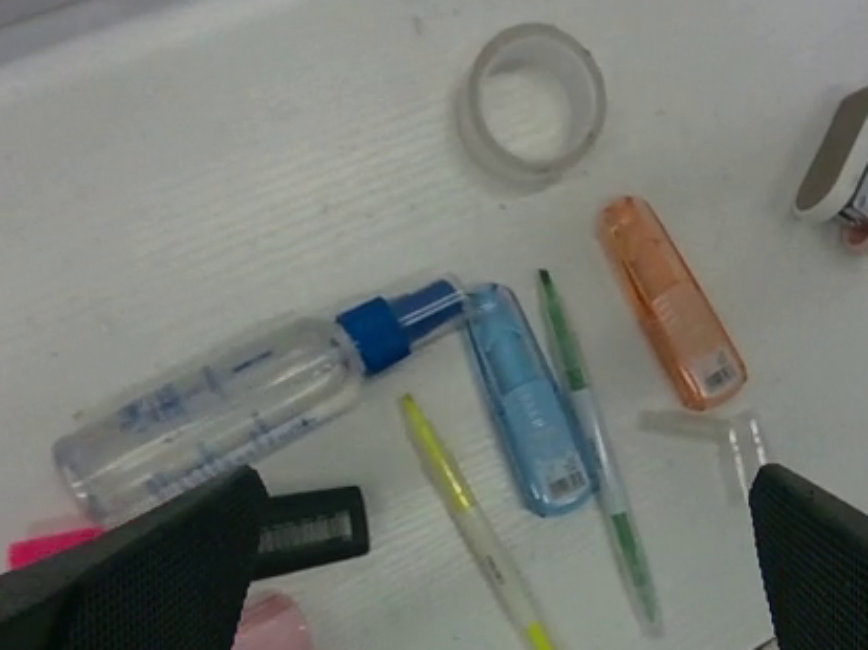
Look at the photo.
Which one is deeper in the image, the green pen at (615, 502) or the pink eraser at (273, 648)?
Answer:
The green pen is the farther one.
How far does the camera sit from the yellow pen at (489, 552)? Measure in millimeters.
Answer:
Maybe 289 mm.
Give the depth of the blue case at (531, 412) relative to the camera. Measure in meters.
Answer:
0.285 m.
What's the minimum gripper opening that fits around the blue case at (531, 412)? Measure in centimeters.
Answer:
2.5 cm or so.
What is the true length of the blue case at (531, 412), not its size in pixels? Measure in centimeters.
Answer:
I make the blue case at (531, 412) about 8.4 cm.
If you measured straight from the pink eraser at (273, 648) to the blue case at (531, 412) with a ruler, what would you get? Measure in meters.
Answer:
The distance is about 0.115 m.
